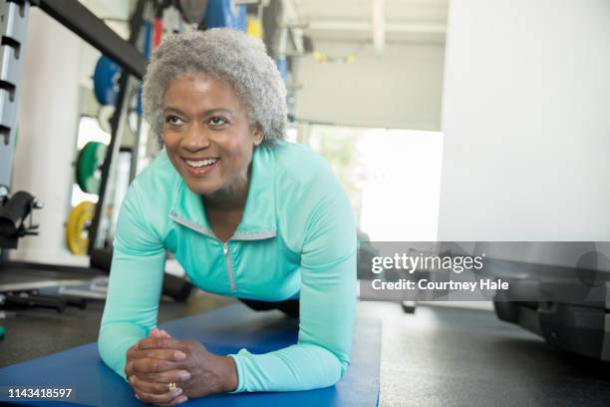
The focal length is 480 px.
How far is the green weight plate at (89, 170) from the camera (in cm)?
320.2
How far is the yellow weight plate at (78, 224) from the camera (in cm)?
331.4
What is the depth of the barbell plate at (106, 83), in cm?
319.1
